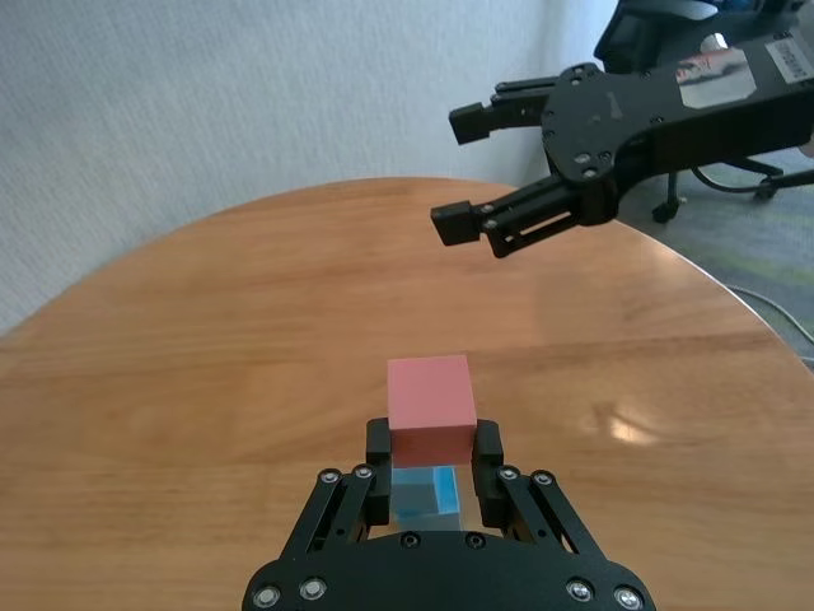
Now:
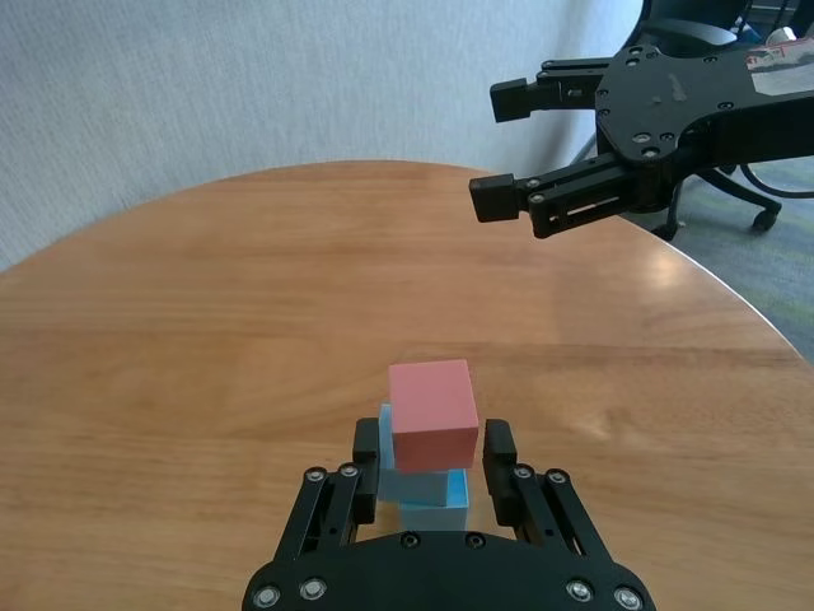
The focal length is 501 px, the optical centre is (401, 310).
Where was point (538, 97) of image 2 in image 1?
[495, 118]
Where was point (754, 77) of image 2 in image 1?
[683, 90]
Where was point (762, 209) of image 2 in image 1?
[764, 177]
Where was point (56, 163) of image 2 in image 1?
[59, 216]
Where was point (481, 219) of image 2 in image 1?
[446, 243]
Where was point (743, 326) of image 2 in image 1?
[722, 311]
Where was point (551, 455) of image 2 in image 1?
[541, 454]
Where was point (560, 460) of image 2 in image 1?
[549, 458]
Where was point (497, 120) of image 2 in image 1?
[460, 142]
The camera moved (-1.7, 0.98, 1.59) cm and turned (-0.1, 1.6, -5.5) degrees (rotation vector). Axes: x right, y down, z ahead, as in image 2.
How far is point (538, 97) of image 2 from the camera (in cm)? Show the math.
Same point in image 1: (495, 118)
Lens distortion: small
Without the rotation = (495, 118) rotated by (0.1, -1.6, 5.5) degrees = (499, 127)
Disparity in x = 499 - 538 = -39 px
Pixels from centre = 499 - 401 = 98 px
Depth = (focal length * move right - pixels from centre * move ahead) / disparity = (501 * (-1.7) - 98 * 1.59) / (-39) = (-851.7 - 155.82) / (-39) = -1007.52 / (-39) = 25.8 cm
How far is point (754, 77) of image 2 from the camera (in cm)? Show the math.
Same point in image 1: (683, 90)
Lens distortion: small
Without the rotation = (683, 90) rotated by (0.1, -1.6, 5.5) degrees = (684, 119)
Disparity in x = 684 - 754 = -70 px
Pixels from centre = 684 - 401 = 283 px
Depth = (focal length * move right - pixels from centre * move ahead) / disparity = (501 * (-1.7) - 283 * 1.59) / (-70) = (-851.7 - 449.97) / (-70) = -1301.67 / (-70) = 18.6 cm
